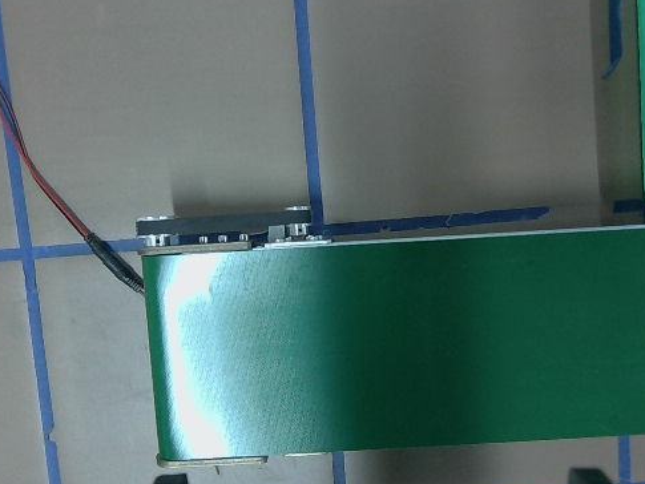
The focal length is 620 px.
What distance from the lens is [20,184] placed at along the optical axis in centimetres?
50.1

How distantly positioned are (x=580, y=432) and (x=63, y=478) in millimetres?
418

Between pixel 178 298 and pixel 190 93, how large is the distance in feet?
0.555

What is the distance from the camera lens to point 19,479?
518 millimetres

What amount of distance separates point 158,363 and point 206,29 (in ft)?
0.856

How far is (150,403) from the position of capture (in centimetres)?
51.2

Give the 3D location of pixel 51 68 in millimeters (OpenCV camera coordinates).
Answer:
(-215, -138, 495)

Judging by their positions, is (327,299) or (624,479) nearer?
(327,299)

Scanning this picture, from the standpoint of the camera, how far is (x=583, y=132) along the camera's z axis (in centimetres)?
49.4

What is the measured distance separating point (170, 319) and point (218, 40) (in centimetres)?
22.3

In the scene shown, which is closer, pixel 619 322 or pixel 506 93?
pixel 619 322

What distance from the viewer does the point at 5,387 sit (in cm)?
51.3

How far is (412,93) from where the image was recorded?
49.4 centimetres

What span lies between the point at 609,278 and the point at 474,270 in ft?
0.311

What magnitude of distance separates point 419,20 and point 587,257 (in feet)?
0.730

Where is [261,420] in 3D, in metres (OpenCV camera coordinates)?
(-0.044, 0.128, 0.438)

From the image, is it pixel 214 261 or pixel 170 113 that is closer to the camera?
pixel 214 261

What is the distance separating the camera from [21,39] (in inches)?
19.45

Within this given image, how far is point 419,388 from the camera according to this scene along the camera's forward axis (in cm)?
43.5

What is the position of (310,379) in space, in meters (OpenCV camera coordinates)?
(-0.009, 0.098, 0.436)

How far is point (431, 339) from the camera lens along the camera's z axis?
0.433m
